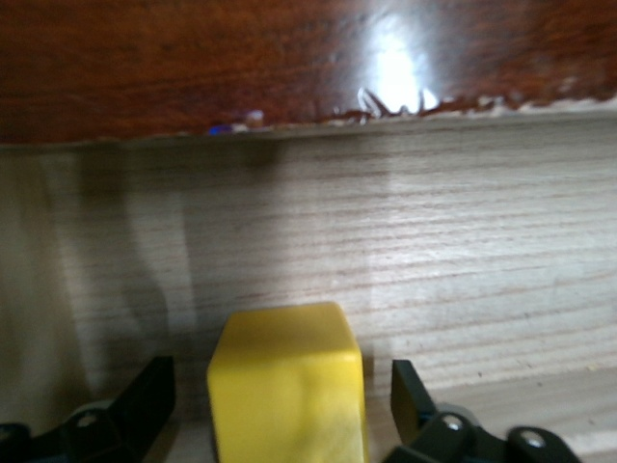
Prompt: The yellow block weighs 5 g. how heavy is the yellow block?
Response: The yellow block weighs 5 g.

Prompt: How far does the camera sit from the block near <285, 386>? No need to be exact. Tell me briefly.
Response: Roughly 119 mm.

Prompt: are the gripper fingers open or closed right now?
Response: They're open, with a gap on either side of the yellow block.

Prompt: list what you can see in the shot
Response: A yellow block, two black gripper fingers with screws, a pale wood-grain surface and a glossy reddish-brown wooden edge.

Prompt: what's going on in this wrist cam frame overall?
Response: A yellow block sits between two black gripper fingers, in front of a pale wood-grain surface. A glossy reddish-brown wooden edge with some chipped finish runs across the top. A bright light reflects off that edge.

